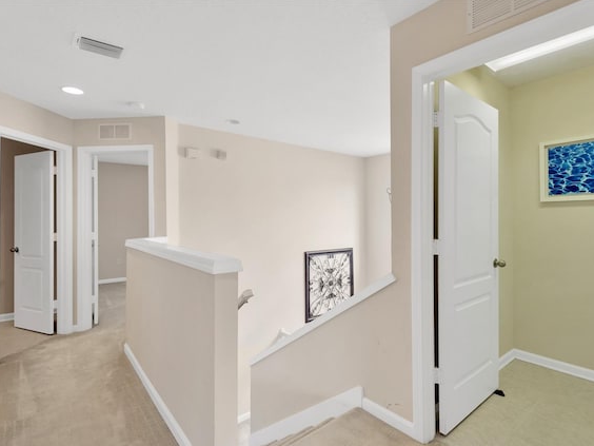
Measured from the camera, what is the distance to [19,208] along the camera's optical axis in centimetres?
407

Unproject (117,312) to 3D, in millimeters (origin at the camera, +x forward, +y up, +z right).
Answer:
(4778, -1265, -2536)

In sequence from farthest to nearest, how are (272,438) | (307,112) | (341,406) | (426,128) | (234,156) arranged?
(234,156)
(307,112)
(272,438)
(341,406)
(426,128)

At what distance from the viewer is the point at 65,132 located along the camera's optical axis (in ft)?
12.5

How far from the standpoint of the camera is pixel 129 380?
281cm

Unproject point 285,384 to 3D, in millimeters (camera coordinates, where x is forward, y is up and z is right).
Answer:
(2480, -1193, -80)

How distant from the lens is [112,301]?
5.48 m

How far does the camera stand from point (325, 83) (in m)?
2.87

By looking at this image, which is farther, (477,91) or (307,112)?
(307,112)

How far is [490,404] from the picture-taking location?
2.12 m

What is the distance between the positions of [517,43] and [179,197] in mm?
3662

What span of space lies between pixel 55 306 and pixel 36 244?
75cm

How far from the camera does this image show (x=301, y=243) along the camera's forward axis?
5.59 meters

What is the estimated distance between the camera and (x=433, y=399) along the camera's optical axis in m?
1.78

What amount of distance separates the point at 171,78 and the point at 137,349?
2.33m

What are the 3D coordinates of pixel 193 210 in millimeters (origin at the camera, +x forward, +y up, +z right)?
(4300, 162, -1322)

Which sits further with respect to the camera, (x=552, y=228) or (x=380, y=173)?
(x=380, y=173)

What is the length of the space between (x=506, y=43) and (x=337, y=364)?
75.9 inches

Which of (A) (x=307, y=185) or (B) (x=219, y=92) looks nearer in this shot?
(B) (x=219, y=92)

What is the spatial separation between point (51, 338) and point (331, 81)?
13.0 feet

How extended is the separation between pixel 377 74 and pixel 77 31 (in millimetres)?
2075

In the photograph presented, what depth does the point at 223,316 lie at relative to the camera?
1.78m

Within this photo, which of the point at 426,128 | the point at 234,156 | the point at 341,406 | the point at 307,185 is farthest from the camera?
the point at 307,185
